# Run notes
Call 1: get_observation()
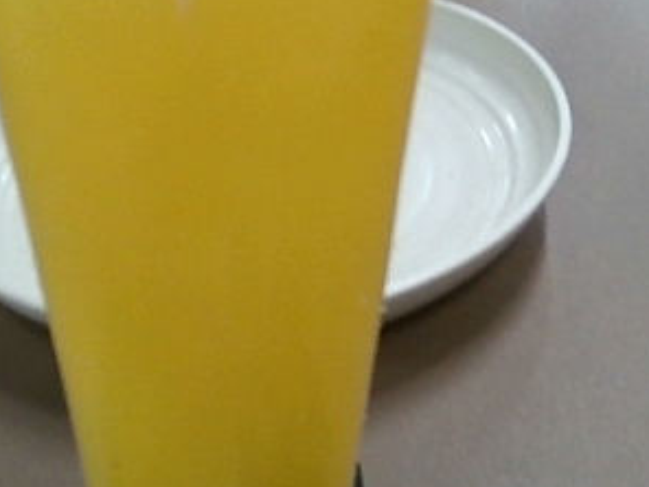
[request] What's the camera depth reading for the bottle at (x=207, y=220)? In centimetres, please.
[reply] About 6 centimetres
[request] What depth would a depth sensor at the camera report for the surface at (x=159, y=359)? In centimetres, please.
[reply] About 7 centimetres
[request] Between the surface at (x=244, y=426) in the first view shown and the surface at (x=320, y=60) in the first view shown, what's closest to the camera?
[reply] The surface at (x=320, y=60) in the first view shown
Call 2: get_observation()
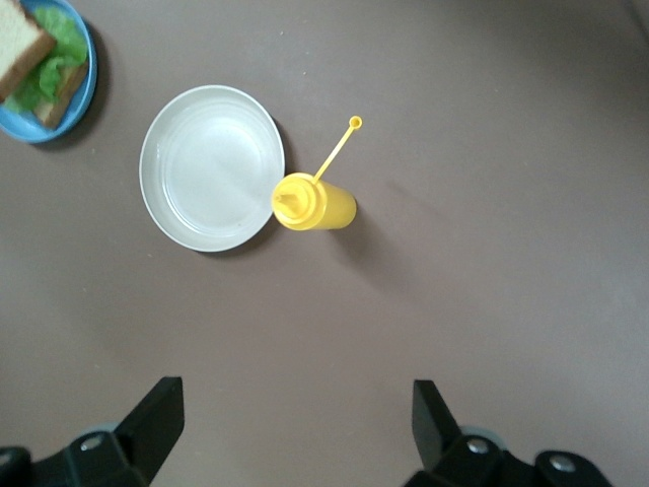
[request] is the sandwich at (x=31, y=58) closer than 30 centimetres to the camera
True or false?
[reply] False
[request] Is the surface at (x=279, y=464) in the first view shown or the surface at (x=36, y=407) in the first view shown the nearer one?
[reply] The surface at (x=279, y=464) in the first view shown
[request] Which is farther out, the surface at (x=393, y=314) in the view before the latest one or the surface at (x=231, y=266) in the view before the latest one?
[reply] The surface at (x=393, y=314) in the view before the latest one
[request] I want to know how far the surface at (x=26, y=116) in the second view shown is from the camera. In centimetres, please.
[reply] About 55 centimetres
